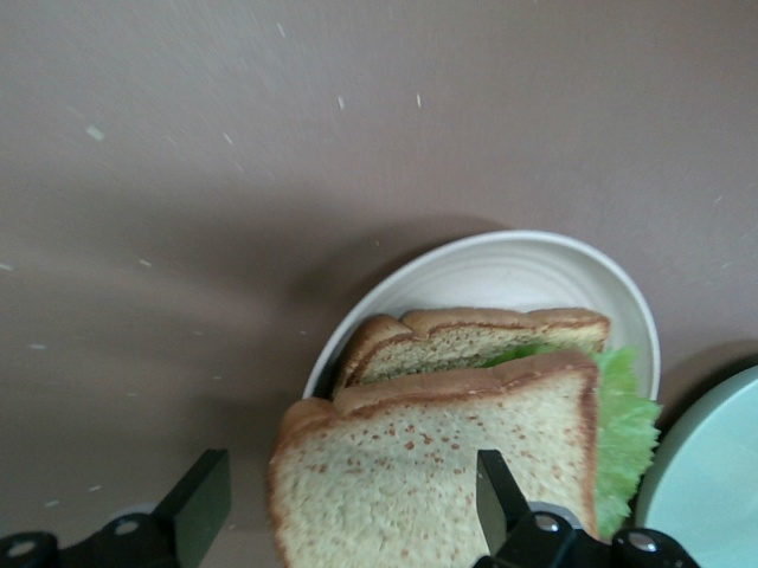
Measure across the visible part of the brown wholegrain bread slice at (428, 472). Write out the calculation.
Physical span ≈ 15.0 cm
Edge pixels: (269, 499), (594, 446)
Span in the image = √((594 − 269)² + (499 − 446)²) = 329 px
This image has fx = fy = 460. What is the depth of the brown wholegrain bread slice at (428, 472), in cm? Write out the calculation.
Distance from the camera = focal length × physical span / span in the image = 460 × 15.0 / 329 = 21.0 cm
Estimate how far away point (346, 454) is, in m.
0.191
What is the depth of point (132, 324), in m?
0.201
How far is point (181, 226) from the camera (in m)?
0.194
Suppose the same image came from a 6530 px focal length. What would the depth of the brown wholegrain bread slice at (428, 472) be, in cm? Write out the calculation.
Distance from the camera = focal length × physical span / span in the image = 6530 × 15.0 / 329 = 297.7 cm
